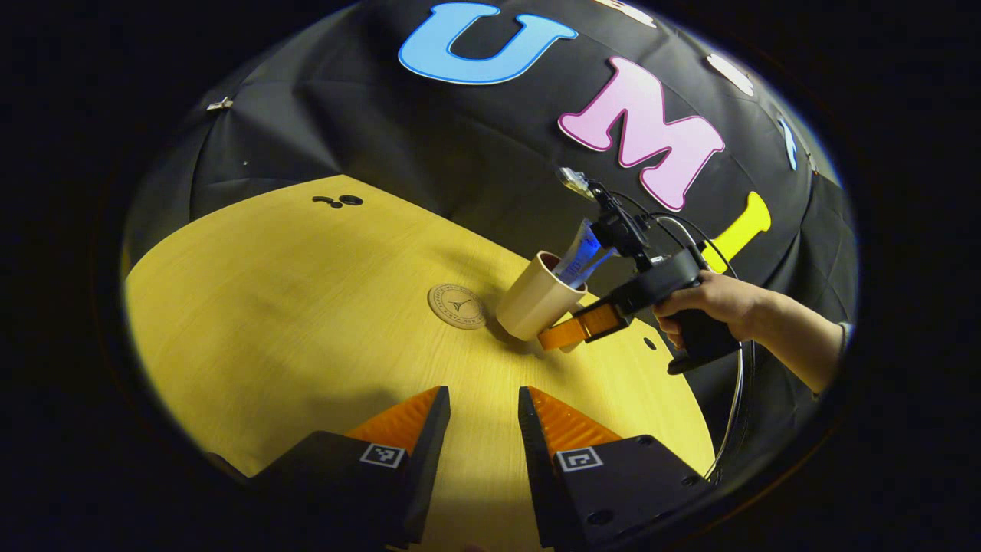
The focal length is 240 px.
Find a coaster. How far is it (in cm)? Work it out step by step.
Pixel: (454, 301)
Edges: (429, 292), (485, 320)
Size in the image = sqrt((485 - 429)**2 + (320 - 292)**2) = 63 px
True size ~ 8.9 cm
Distance from the camera = focal length * true size / size in the image = 240 * 8.9 / 63 = 33.9 cm
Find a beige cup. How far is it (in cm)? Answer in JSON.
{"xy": [539, 297], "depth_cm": 27.5}
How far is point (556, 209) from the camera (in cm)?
49.6
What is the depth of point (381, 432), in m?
0.084
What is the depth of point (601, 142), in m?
0.368
